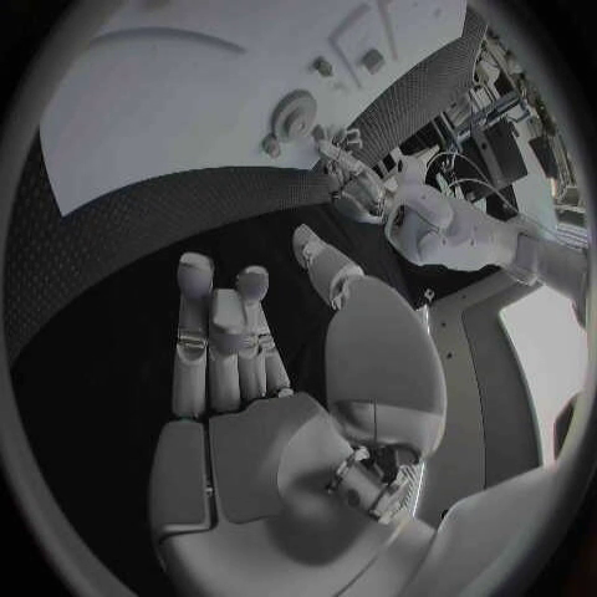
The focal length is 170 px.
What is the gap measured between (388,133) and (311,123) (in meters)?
0.348

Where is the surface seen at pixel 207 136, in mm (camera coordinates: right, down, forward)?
(-83, -124, 118)

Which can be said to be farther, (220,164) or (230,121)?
(220,164)

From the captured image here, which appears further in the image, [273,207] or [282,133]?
[273,207]

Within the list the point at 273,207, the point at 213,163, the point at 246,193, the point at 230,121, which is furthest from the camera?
the point at 273,207

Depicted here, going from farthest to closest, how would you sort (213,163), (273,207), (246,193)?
1. (273,207)
2. (246,193)
3. (213,163)

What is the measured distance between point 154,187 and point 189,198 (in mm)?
55

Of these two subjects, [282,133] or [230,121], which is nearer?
[230,121]

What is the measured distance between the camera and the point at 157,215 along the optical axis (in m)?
0.152

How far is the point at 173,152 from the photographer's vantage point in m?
0.106

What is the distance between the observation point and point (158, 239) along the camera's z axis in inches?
7.28

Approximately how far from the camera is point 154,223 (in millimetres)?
157

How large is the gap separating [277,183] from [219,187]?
5.27 inches

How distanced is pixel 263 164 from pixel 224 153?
76 millimetres

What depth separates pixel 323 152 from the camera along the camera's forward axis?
0.715 feet

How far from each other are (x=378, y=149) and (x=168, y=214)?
57.2 cm

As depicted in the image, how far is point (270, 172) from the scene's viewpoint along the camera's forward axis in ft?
0.807

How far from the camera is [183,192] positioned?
0.516 ft

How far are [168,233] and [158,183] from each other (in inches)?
3.37

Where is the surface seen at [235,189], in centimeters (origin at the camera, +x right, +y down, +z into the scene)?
(-9.0, -13.4, 22.8)

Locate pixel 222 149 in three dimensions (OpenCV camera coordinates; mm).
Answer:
(-79, -129, 145)

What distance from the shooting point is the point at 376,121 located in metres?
0.256

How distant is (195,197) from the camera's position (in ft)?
0.592
